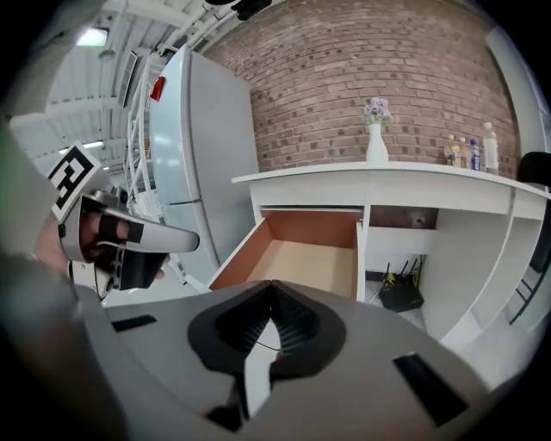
### the camera and the vase at pixel (375, 141) more than 20 cm apart? Format: JSON
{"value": true}

### Report the depth value at the drawer at pixel (306, 249). (in cm) Format: JSON
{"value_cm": 39.8}

### Tell me how far it is between the drawer at pixel (306, 249) and the vase at pixel (375, 141). (in cm) Format: JSON
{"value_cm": 57.0}

### Which is nearer in depth, the spot at pixel (266, 253) or the spot at pixel (331, 188)? Format: JSON
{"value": "spot at pixel (331, 188)"}

### What is the distance between the camera and the spot at pixel (256, 204)? (in cm) Format: JSON
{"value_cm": 40.2}

### the depth at the spot at pixel (198, 270)? (in cm) Format: JSON
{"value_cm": 73.2}

### Depth reading at the spot at pixel (381, 289)? (in cm) Format: JSON
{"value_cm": 62.0}

